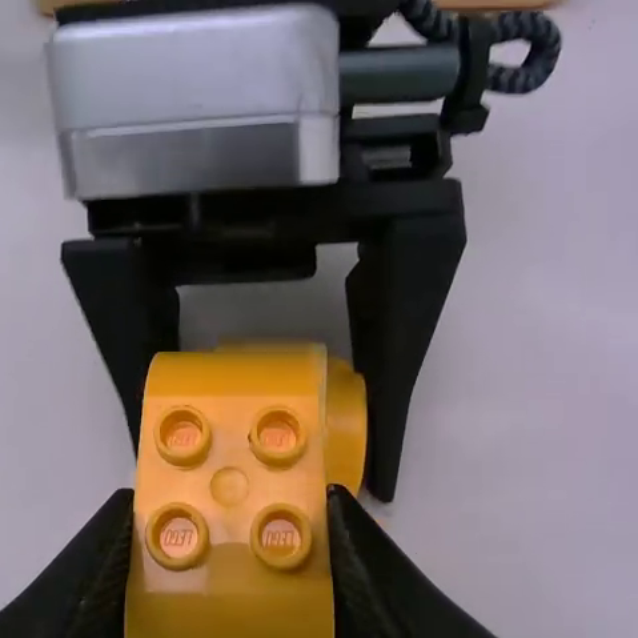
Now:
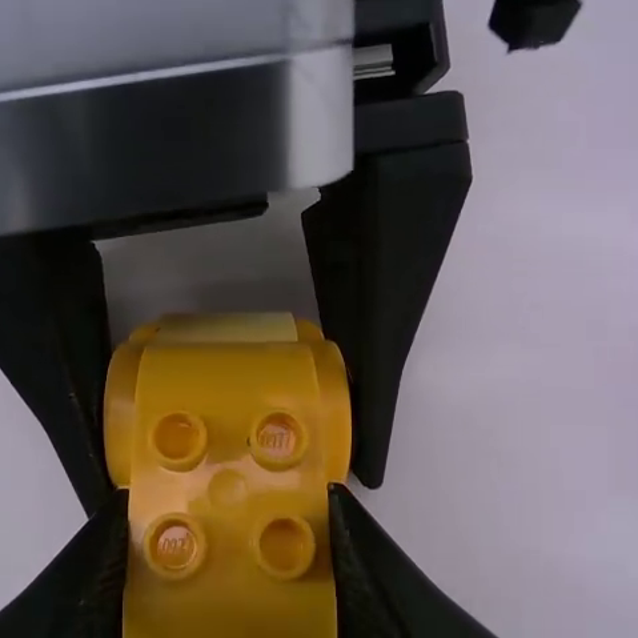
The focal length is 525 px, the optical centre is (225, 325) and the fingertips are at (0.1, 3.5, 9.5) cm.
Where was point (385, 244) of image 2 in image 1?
[396, 286]
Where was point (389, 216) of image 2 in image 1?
[399, 264]
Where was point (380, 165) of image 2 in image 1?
[393, 226]
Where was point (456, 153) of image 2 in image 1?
[453, 221]
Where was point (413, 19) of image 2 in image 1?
[424, 129]
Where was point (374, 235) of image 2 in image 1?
[389, 278]
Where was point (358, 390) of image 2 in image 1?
[374, 413]
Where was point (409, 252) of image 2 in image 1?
[412, 293]
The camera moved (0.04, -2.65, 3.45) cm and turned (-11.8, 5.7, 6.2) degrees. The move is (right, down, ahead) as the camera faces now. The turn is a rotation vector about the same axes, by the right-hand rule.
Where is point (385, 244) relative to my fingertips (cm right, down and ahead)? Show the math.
Same point in image 1: (396, 286)
Lens distortion: small
With the camera's turn undone = (396, 286) rotated by (11.8, -5.7, -6.2) degrees = (334, 161)
Shift in y = 161 − 244 = -83 px
Pixels from centre = 161 − 325 = -164 px
Depth = (focal length × move down − pixels from centre × move ahead) ÷ shift = (525 × (-2.65) − (-164) × 3.45) ÷ (-83) = (-1391.25 − (-565.8)) ÷ (-83) = -825.45 ÷ (-83) = 9.9 cm
Right of the camera = (x − centre x) × depth ÷ focal length = (385 − 225) × 9.9 ÷ 525 = 3.0 cm
Down from the camera = (y − centre y) × depth ÷ focal length = (244 − 325) × 9.9 ÷ 525 = -1.5 cm
Offset = (right, down, depth) − fingertips = (3.0, -1.5, 9.9) − (0.1, 3.5, 9.5) = (2.9, -5.0, 0.4) cm
Between the fingers? no
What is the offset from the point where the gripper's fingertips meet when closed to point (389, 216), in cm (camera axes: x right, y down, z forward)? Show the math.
Same point in image 1: (399, 264)
Lens distortion: small
With the camera's turn undone = (399, 264) rotated by (11.8, -5.7, -6.2) degrees = (336, 137)
Shift in y = 137 − 216 = -79 px
Pixels from centre = 137 − 325 = -188 px
Depth = (focal length × move down − pixels from centre × move ahead) ÷ shift = (525 × (-2.65) − (-188) × 3.45) ÷ (-79) = (-1391.25 − (-648.6)) ÷ (-79) = -742.65 ÷ (-79) = 9.4 cm
Right of the camera = (x − centre x) × depth ÷ focal length = (389 − 225) × 9.4 ÷ 525 = 2.9 cm
Down from the camera = (y − centre y) × depth ÷ focal length = (216 − 325) × 9.4 ÷ 525 = -2.0 cm
Offset = (right, down, depth) − fingertips = (2.9, -2.0, 9.4) − (0.1, 3.5, 9.5) = (2.8, -5.5, -0.1) cm
Between the fingers? no
